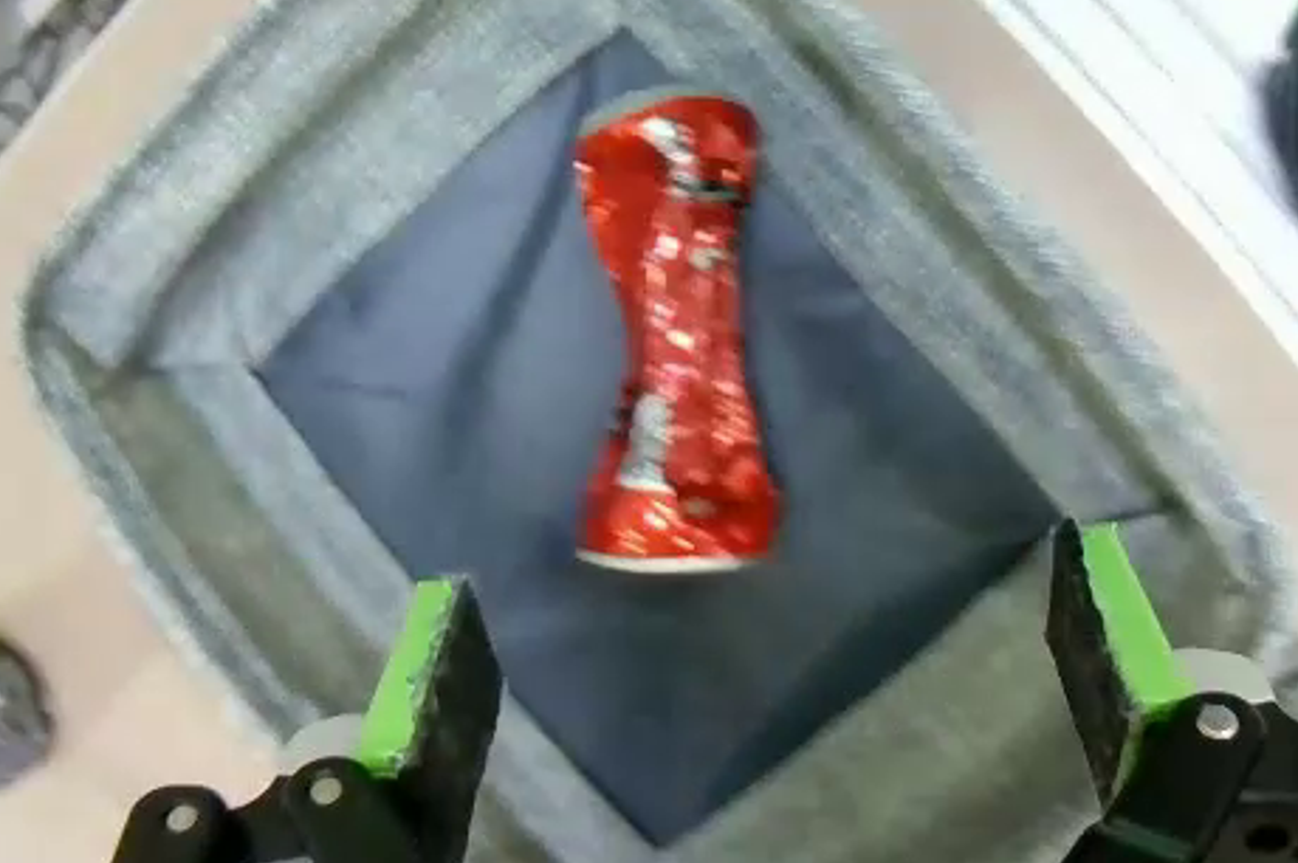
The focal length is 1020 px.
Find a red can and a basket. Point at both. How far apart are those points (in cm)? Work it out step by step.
Red can: at (675, 337), depth ≈ 25.6 cm
Basket: at (159, 277), depth ≈ 26.6 cm
Offset in the image plane ≈ 15.3 cm
Depth offset = 26.6 - 25.6 = 1.0 cm
Straight-line distance = sqrt(offset in the image plane^2 + depth offset^2) = sqrt(15.3^2 + 1.0^2) = 15.3 cm
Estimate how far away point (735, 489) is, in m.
0.252
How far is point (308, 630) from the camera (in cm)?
27.8
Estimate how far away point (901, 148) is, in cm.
27.8
